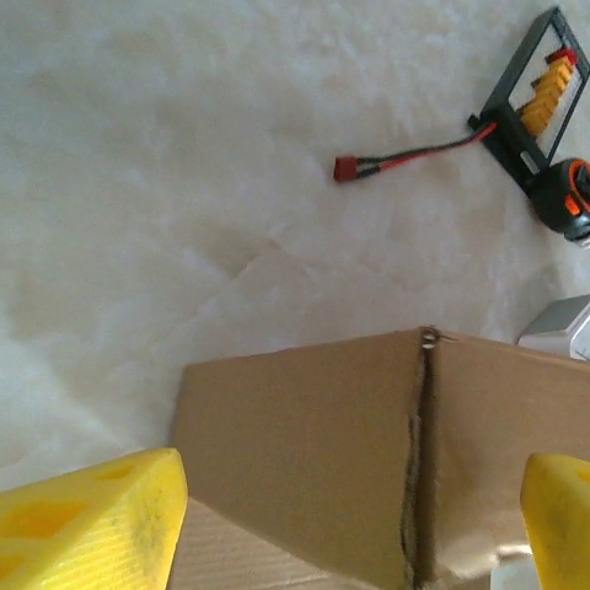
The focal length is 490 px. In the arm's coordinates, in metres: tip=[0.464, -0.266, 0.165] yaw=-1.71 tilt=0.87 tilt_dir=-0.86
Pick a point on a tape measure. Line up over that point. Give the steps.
Tape measure: at (575, 197)
Where the gripper would land: (149, 420)
Offset right in the picture ≈ 0.275 m
Offset up in the picture ≈ 0.149 m
Picture right, in the arm's axes = (cos(yaw), sin(yaw)) = (cos(-1.71), sin(-1.71)) = (-0.139, -0.990)
Picture up, in the arm's axes = (-sin(yaw), cos(yaw)) = (0.990, -0.139)
Move = offset right * picture right + offset up * picture up = 0.275 * (-0.139, -0.990) + 0.149 * (0.990, -0.139) = (0.109, -0.293) m
Goal = tip + move = (0.464, -0.266) + (0.109, -0.293) = (0.573, -0.559) m
Length of the move = sqrt(0.109^2 + (-0.293)^2) = 0.313 m
Lined up to begin with (within 0.02 m)? 0.313 >= 0.02, so no
